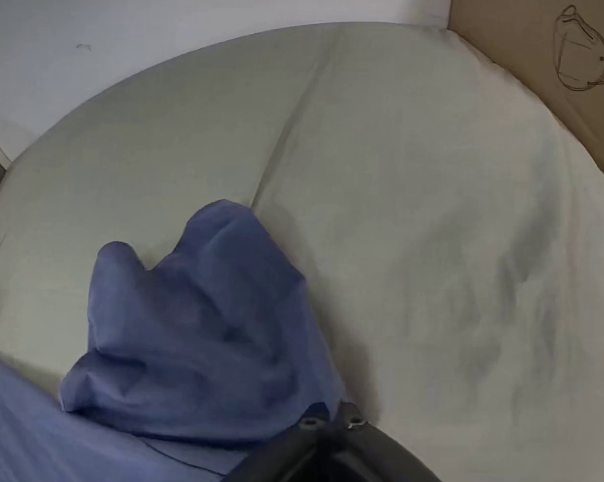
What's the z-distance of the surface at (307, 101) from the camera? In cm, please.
27.3
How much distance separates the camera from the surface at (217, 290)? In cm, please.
14.8
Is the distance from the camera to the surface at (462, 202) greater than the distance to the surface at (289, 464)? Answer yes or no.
Yes.
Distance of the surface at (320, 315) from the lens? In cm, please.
13.9
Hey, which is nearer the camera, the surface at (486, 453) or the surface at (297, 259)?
surface at (486, 453)
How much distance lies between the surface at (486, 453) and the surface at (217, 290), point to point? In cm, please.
16.6
